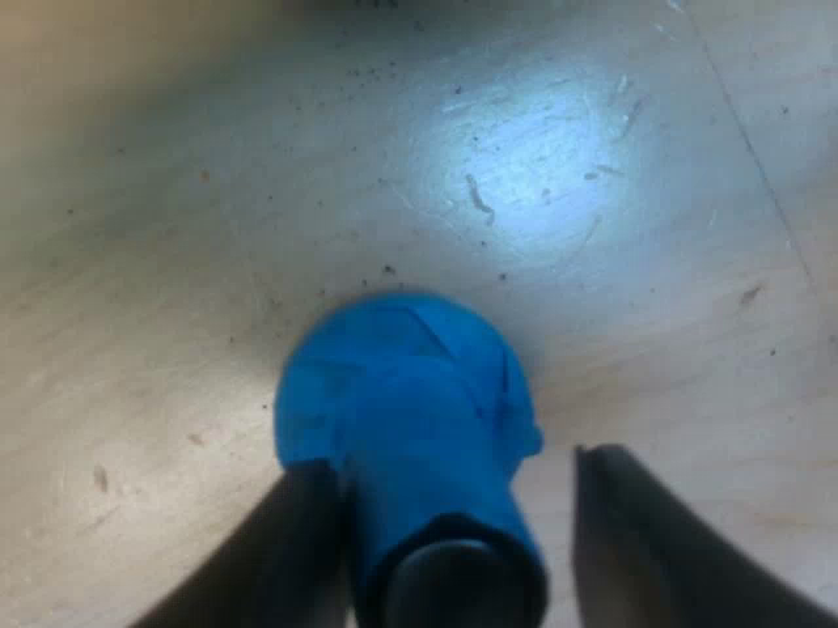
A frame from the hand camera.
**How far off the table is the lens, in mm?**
151 mm

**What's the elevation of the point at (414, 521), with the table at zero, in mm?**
66 mm

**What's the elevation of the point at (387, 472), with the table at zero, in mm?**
53 mm

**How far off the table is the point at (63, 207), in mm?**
0 mm

